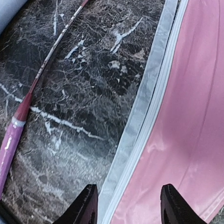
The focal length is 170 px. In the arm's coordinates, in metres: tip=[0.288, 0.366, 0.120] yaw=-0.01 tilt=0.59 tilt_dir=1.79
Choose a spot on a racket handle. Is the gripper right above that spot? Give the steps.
Racket handle: pixel (5, 158)
Where the gripper would land: (142, 163)
Offset right in the picture ≈ -0.214 m
Offset up in the picture ≈ -0.014 m (measured in the arm's xy plane; from this camera angle, the point appears above the landing spot)
Picture right, in the arm's axes = (cos(yaw), sin(yaw)) = (cos(-0.01), sin(-0.01)) = (1.000, -0.010)
Picture up, in the arm's axes = (-sin(yaw), cos(yaw)) = (0.010, 1.000)
Move = offset right × picture right + offset up × picture up = -0.214 × (1.000, -0.010) + (-0.014) × (0.010, 1.000) = (-0.214, -0.012) m
Target = tip + move = (0.288, 0.366) + (-0.214, -0.012) = (0.074, 0.354) m
Distance to move = √((-0.214)² + (-0.012)²) = 0.214 m
Lined up (within 0.02 m)? 0.214 ≥ 0.02, so no
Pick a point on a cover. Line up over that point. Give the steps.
Cover: pixel (220, 97)
Where the gripper would land: (142, 163)
Offset right in the picture ≈ 0.095 m
Offset up in the picture ≈ 0.072 m
Picture right, in the arm's axes = (cos(yaw), sin(yaw)) = (cos(-0.01), sin(-0.01)) = (1.000, -0.010)
Picture up, in the arm's axes = (-sin(yaw), cos(yaw)) = (0.010, 1.000)
Move = offset right × picture right + offset up × picture up = 0.095 × (1.000, -0.010) + 0.072 × (0.010, 1.000) = (0.096, 0.071) m
Target = tip + move = (0.288, 0.366) + (0.096, 0.071) = (0.384, 0.437) m
Distance to move = √(0.096² + 0.071²) = 0.119 m
Already lined up (within 0.02 m)? 0.119 ≥ 0.02, so no
